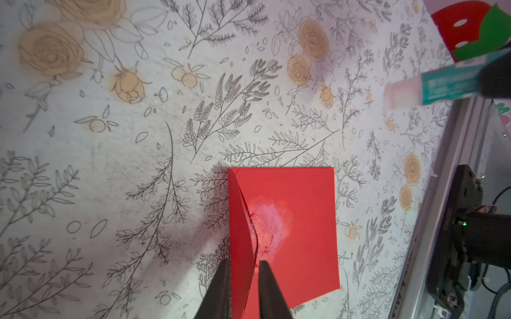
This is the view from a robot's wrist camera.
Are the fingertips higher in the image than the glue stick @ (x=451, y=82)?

no

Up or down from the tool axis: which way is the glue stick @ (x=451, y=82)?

up

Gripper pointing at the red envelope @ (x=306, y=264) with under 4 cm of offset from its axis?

no

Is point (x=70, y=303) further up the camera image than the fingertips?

no

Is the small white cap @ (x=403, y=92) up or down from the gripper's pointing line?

up

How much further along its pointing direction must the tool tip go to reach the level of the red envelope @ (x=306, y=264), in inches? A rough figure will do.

~1 in

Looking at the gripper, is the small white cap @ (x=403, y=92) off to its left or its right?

right

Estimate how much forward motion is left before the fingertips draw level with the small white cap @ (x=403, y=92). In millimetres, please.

~63 mm

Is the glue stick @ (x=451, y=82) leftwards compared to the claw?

no

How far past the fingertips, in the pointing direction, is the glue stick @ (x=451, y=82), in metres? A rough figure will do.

~0.05 m

